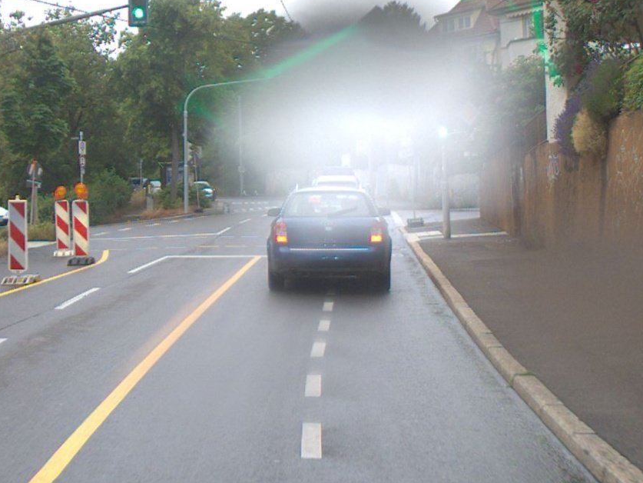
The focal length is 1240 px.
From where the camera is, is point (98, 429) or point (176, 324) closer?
point (98, 429)

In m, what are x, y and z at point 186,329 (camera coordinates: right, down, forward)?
(-1.43, 0.88, 13.10)

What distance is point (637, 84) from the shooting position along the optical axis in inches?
644

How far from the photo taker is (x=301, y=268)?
16.3m

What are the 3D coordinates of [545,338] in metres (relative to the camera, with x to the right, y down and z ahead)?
(2.04, 0.83, 11.58)

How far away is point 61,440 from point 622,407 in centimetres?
360

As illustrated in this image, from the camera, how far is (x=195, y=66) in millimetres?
59440

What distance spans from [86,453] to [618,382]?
402 cm

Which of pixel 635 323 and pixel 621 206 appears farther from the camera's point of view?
pixel 621 206

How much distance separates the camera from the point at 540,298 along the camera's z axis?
49.3 feet

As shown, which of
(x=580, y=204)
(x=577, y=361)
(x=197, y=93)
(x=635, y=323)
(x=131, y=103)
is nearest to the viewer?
(x=577, y=361)

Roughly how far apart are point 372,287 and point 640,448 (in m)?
11.0

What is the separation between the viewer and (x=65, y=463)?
6.88 meters

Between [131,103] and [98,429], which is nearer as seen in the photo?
[98,429]

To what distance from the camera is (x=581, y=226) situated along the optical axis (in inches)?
806

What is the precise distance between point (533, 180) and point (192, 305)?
1082 centimetres

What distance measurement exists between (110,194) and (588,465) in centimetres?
5556

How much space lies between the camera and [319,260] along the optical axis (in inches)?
642

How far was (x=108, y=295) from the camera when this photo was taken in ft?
55.0

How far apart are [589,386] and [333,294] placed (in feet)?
27.3

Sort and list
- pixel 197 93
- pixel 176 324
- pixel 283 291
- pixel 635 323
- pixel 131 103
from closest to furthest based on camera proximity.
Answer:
1. pixel 635 323
2. pixel 176 324
3. pixel 283 291
4. pixel 197 93
5. pixel 131 103

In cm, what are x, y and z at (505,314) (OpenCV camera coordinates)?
(197, 74, 1351)

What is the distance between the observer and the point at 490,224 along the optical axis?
3273 cm
